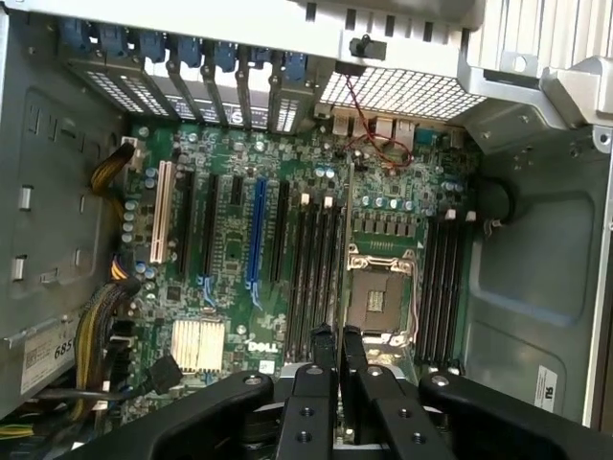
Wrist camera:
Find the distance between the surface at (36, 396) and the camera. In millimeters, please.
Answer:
241
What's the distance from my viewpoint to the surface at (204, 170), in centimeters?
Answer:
33
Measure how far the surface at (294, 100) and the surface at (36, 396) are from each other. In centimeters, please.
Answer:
26
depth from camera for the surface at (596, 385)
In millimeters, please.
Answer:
218
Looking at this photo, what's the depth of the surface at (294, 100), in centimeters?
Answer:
25
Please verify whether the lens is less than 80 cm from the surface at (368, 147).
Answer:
Yes
